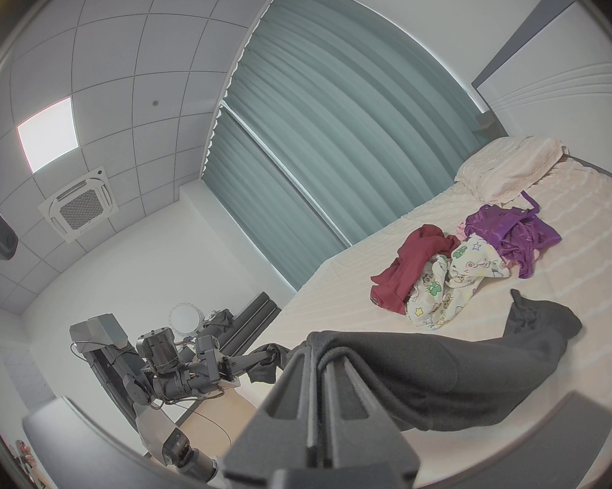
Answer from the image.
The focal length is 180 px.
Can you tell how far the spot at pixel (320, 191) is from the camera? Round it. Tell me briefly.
The spot at pixel (320, 191) sits 7 feet from the camera.
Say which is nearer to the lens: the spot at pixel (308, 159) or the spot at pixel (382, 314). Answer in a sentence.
Weighing the spot at pixel (308, 159) against the spot at pixel (382, 314) for camera distance, the nearer is the spot at pixel (382, 314).
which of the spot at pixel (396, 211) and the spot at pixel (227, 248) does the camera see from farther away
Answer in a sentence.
Between the spot at pixel (396, 211) and the spot at pixel (227, 248), the greater distance from the camera belongs to the spot at pixel (227, 248).
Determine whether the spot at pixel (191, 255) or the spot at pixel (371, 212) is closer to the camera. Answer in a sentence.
Of the spot at pixel (191, 255) and the spot at pixel (371, 212), the shallower in depth is the spot at pixel (371, 212).
